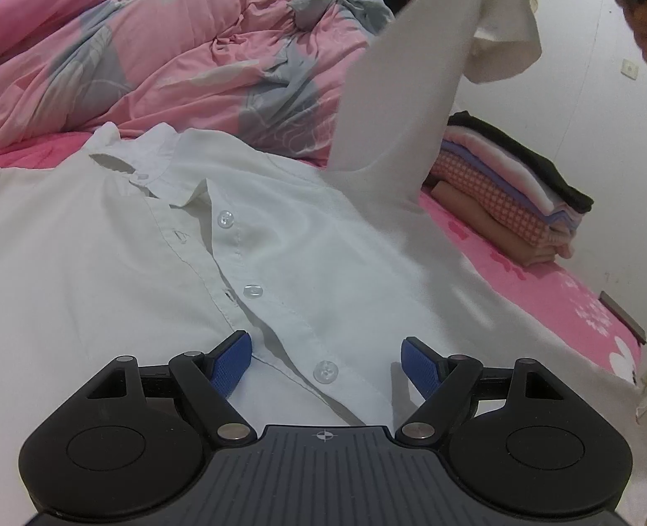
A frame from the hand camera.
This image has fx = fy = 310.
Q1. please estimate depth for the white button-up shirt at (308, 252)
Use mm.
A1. About 212 mm.

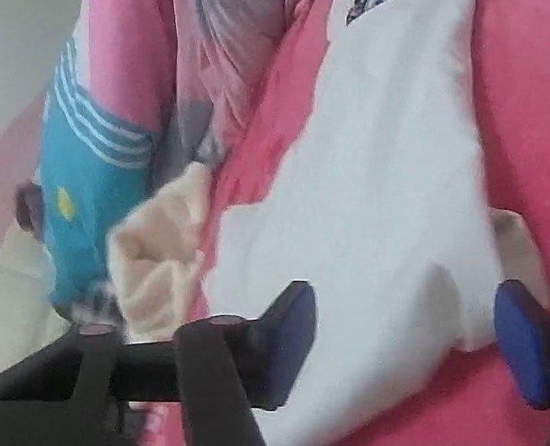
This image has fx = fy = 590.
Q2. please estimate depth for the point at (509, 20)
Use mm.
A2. About 244 mm.

